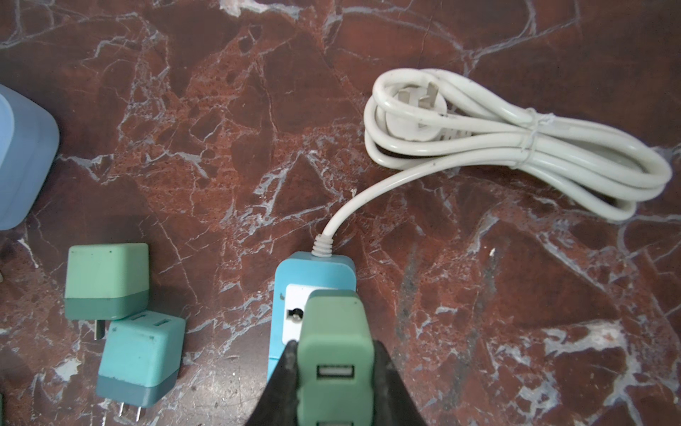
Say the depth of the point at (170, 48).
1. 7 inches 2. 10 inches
1.
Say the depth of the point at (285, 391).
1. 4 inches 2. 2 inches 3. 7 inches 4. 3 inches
4.
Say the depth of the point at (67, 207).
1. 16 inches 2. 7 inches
2.
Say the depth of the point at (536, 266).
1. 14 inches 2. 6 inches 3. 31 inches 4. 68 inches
2.
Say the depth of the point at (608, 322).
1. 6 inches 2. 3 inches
1.
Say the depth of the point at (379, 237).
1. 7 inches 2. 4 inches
1.
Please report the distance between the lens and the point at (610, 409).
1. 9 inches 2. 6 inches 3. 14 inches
2.
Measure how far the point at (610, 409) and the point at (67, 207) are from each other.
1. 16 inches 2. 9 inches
1.
